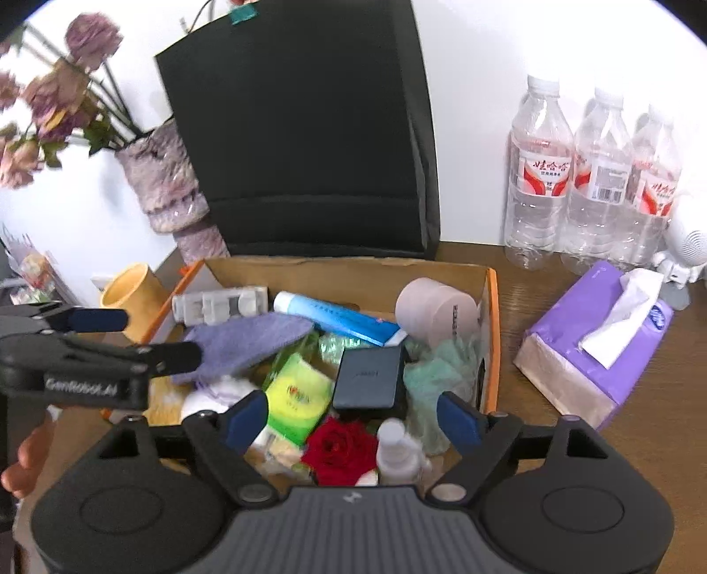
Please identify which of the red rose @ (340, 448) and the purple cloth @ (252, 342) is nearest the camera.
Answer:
The red rose.
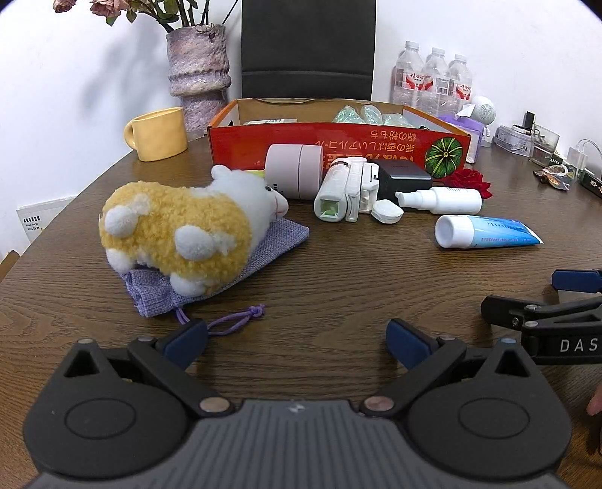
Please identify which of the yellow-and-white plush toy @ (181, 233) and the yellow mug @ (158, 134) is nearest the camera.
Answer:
The yellow-and-white plush toy.
